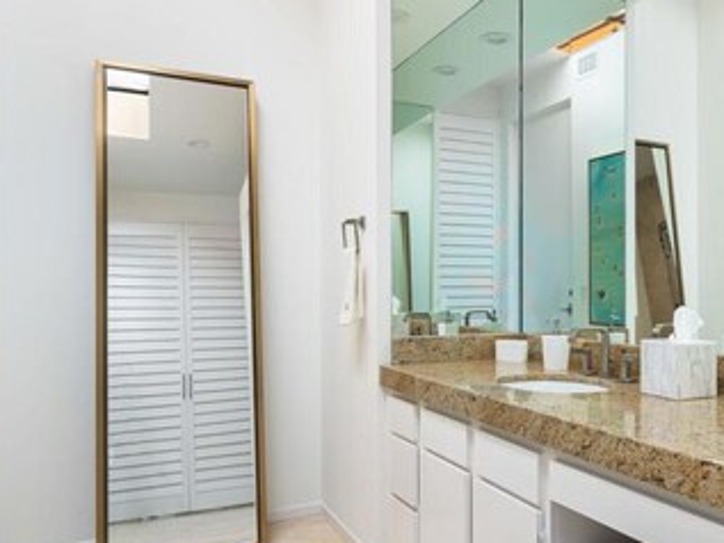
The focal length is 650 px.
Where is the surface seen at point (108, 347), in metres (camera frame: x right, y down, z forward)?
(-1.05, 0.33, 3.07)

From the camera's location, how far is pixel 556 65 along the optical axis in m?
2.65

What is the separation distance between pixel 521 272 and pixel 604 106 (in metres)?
0.83

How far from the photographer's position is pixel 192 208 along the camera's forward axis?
322 cm

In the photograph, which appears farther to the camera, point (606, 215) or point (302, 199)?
point (302, 199)

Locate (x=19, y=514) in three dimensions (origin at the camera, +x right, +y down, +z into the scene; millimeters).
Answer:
(-1399, 1034, 3068)

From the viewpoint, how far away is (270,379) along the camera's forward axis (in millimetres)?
3384

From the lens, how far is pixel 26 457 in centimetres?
307

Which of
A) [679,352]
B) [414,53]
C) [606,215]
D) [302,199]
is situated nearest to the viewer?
[679,352]

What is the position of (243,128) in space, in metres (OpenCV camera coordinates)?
(-0.53, -0.68, 3.30)

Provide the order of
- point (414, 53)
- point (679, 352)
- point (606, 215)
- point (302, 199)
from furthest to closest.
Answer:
1. point (302, 199)
2. point (414, 53)
3. point (606, 215)
4. point (679, 352)

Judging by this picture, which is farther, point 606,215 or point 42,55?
point 42,55

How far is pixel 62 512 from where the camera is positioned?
3.10 m

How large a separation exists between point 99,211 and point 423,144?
4.66 feet

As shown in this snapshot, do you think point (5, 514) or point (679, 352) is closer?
point (679, 352)

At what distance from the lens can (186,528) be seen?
3.08 m

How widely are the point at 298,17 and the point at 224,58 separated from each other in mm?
437

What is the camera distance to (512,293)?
289cm

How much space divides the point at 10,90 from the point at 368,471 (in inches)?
86.4

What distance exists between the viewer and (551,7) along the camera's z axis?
273 cm

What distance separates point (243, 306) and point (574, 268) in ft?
5.24

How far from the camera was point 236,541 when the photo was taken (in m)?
3.04

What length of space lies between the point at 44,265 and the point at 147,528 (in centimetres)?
122
